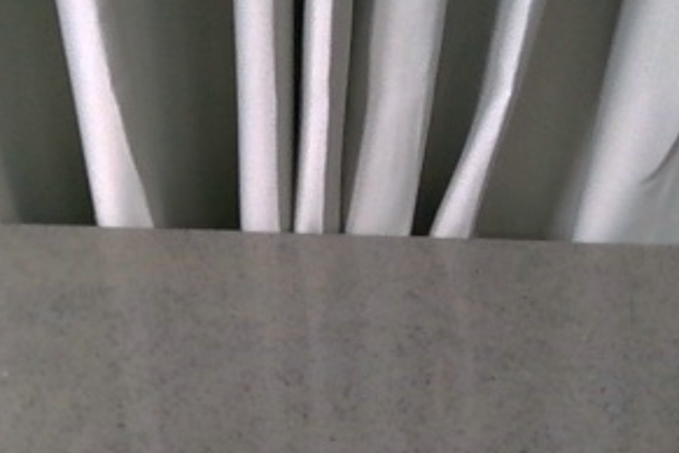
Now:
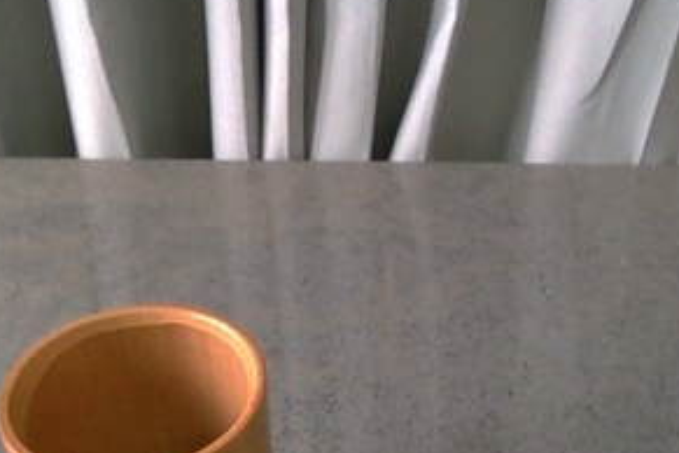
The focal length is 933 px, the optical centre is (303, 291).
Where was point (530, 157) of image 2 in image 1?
[582, 233]
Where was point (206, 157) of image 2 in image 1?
[233, 223]
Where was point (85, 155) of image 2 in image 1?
[104, 222]
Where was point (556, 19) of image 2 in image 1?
[618, 95]
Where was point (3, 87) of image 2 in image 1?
[17, 149]
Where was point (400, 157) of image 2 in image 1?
[442, 232]
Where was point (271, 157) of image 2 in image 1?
[304, 229]
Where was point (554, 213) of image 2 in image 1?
[611, 306]
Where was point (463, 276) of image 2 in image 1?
[517, 387]
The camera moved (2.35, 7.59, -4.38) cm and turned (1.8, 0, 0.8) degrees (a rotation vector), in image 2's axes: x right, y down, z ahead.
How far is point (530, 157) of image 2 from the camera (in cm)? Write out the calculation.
In image 1: (582, 233)
Lens distortion: small
With the camera's turn undone = (582, 233) rotated by (-1.8, 0, -0.8) degrees = (581, 258)
Disparity in y = 258 - 157 = 101 px
Pixels from centre = 258 - 291 = -33 px
Depth = (focal length × move down - pixels from centre × move ahead) / disparity = (933 × 7.59 - (-33) × (-4.38)) / 101 = (7081.47 - 144.54) / 101 = 6936.93 / 101 = 68.7 cm
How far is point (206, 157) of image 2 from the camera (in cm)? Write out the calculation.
In image 1: (233, 223)
Lens distortion: small
With the camera's turn undone = (233, 223) rotated by (-1.8, 0, -0.8) degrees = (232, 253)
Disparity in y = 253 - 157 = 96 px
Pixels from centre = 253 - 291 = -38 px
Depth = (focal length × move down - pixels from centre × move ahead) / disparity = (933 × 7.59 - (-38) × (-4.38)) / 96 = (7081.47 - 166.44) / 96 = 6915.03 / 96 = 72.0 cm
